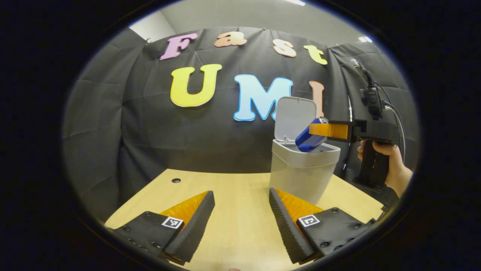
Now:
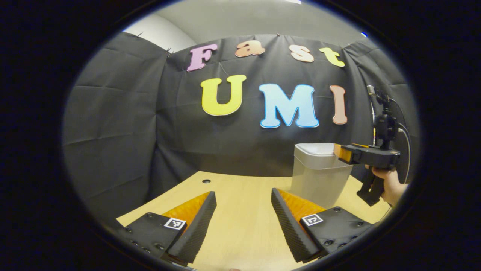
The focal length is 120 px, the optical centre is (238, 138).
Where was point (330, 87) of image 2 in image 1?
[310, 82]
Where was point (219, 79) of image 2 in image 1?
[192, 68]
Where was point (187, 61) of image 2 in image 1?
[162, 49]
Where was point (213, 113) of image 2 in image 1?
[182, 104]
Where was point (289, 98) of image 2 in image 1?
[266, 90]
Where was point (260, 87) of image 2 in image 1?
[236, 77]
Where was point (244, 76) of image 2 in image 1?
[219, 66]
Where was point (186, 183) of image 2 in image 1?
[155, 182]
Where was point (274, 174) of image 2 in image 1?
[249, 170]
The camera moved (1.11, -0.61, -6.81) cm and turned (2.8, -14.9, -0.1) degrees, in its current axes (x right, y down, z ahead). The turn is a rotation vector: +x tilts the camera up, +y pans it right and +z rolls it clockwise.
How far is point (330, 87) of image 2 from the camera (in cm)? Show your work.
In image 1: (310, 82)
Lens distortion: too large to triangulate
Estimated depth ~ 61.2 cm
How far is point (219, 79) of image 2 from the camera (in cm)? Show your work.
In image 1: (192, 68)
Lens distortion: too large to triangulate
Estimated depth ~ 76.0 cm
